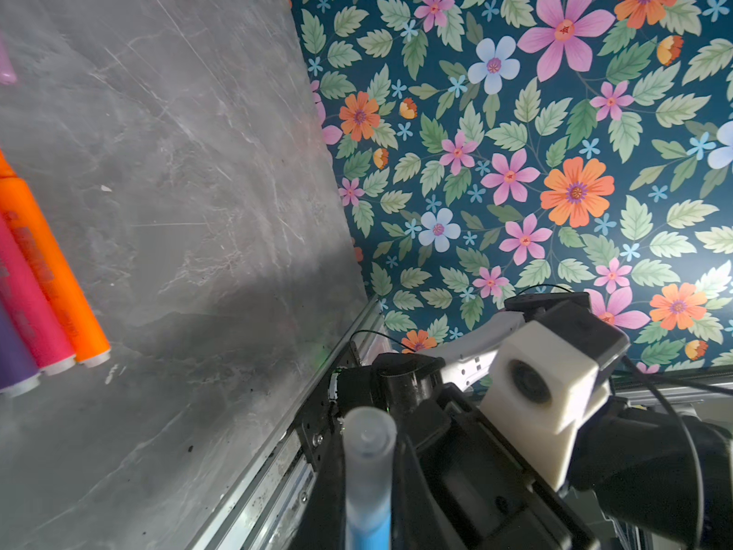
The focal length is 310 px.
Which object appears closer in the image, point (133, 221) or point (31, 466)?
point (31, 466)

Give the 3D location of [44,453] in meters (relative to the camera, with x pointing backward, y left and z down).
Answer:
(-0.156, 0.163, 0.085)

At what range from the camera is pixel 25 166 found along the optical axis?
17.3 centimetres

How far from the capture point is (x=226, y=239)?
30.6cm

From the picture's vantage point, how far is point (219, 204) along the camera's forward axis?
0.308m

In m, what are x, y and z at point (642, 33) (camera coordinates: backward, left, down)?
(-0.500, -0.454, -0.369)

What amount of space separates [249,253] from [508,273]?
530 mm

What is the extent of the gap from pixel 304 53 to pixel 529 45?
0.438 meters

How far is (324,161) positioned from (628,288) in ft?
2.086

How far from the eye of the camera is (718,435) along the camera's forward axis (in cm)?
17.5

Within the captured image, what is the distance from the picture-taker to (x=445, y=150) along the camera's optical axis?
0.627 metres

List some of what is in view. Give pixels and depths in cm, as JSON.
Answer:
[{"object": "bright markers", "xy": [13, 247], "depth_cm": 15.2}, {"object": "translucent cap", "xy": [369, 447], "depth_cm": 7.9}]

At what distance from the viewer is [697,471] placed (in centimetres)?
15.7

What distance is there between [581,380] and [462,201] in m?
0.566

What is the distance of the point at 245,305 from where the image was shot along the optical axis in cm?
31.3

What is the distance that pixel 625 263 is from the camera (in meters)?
0.580

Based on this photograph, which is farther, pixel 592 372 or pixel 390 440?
pixel 592 372

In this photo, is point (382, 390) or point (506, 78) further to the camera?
point (506, 78)
